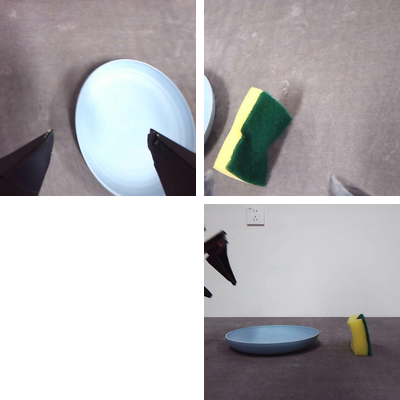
Is the cloth at (253, 136) on the left or right of the gripper as seen in the photo?

Left

If the end effector travels 7 cm straight along where it's pointed, does it stop short of the cloth at (253, 136)?

Yes

